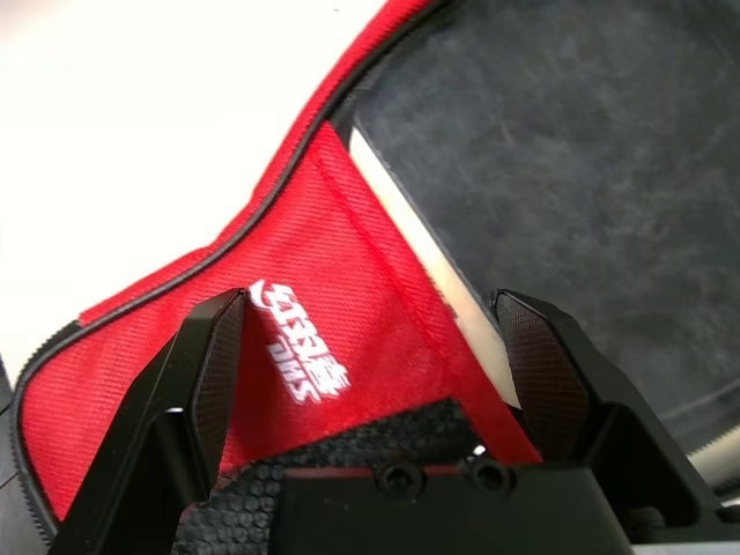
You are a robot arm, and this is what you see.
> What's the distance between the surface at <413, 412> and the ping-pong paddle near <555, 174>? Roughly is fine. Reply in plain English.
8 centimetres or so.
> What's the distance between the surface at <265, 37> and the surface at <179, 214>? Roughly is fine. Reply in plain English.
6 centimetres or so.
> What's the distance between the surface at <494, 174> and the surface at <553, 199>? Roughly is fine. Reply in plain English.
2 centimetres or so.
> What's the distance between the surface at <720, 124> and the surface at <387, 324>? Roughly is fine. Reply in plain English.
11 centimetres or so.
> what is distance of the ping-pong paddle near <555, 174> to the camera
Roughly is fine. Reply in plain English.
Somewhere near 13 centimetres.
